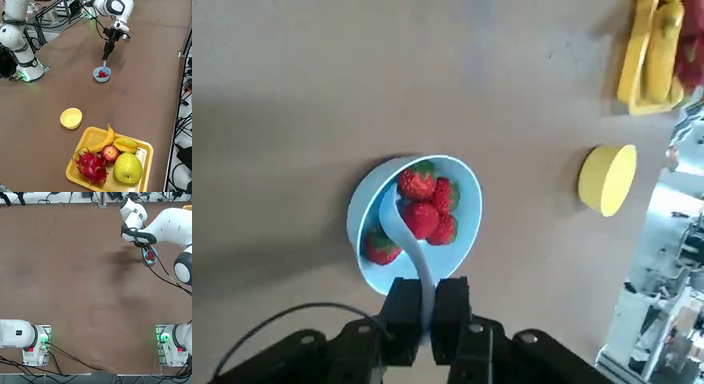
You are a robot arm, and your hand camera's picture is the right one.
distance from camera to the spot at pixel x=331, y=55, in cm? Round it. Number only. 20
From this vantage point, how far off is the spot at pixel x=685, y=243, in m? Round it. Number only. 5.28
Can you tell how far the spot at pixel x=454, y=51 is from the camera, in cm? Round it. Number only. 27
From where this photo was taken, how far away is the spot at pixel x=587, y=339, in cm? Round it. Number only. 83
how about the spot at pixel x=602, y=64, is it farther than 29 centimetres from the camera yes
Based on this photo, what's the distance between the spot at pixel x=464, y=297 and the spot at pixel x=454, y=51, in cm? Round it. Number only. 21
